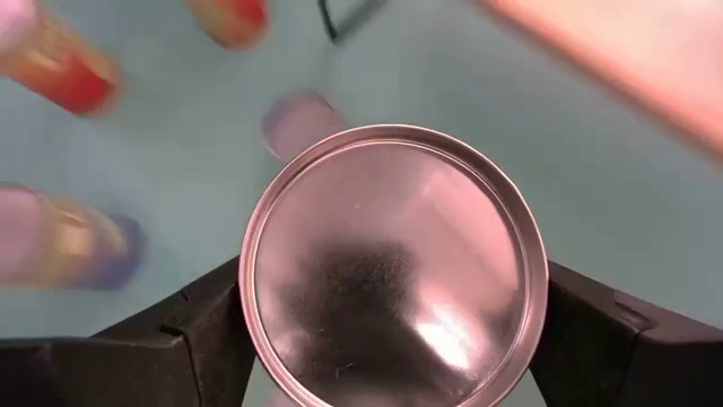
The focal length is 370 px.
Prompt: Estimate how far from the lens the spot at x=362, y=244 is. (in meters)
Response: 0.087 meters

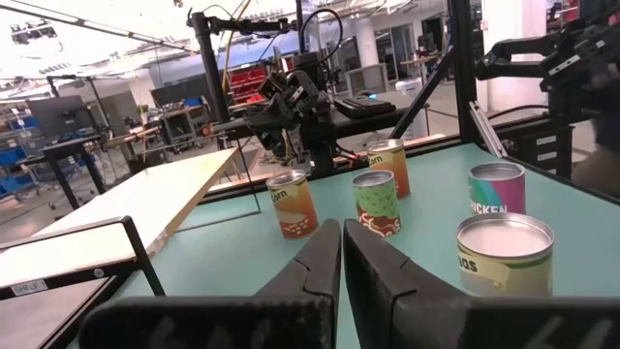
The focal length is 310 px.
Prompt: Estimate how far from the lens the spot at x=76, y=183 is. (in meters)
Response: 4.059 meters

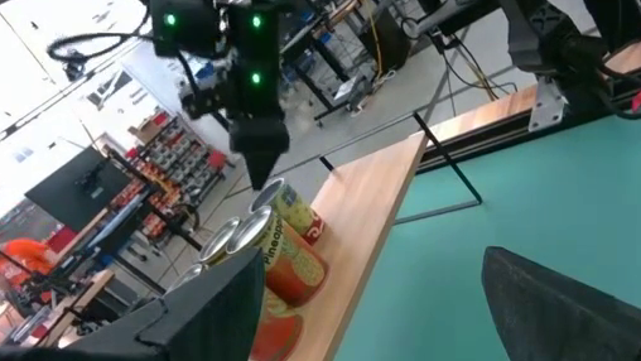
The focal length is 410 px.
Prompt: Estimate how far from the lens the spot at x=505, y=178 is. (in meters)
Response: 0.600 meters

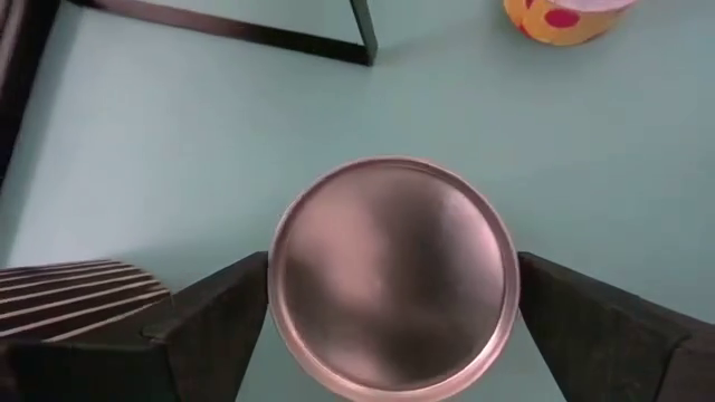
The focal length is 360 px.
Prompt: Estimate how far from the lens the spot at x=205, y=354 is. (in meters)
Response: 0.071 meters

